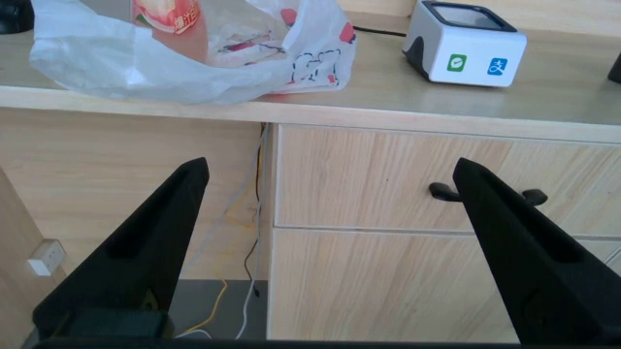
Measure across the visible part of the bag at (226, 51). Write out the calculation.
Actual span ≈ 26.7 cm
Edge pixels: (31, 51), (354, 51)
Apparent span = 354 − 31 = 323 px
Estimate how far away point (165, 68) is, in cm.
18.5
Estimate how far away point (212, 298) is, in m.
1.088
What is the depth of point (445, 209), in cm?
36.0
